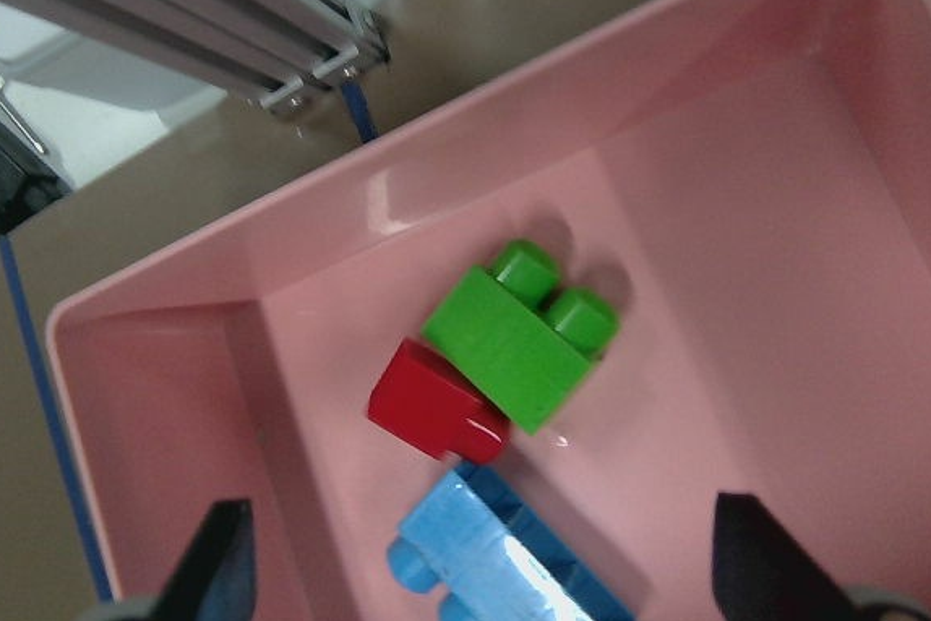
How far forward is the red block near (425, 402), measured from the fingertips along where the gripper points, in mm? 153
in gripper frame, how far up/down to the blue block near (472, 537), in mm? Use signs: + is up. -76
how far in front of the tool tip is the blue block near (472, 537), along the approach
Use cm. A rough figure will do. 13
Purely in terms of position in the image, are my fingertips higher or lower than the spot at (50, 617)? Higher.
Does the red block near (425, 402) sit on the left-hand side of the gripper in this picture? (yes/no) Yes.
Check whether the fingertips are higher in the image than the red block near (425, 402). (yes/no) No.
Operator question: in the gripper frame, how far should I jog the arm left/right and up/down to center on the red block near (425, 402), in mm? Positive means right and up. [-11, -27]
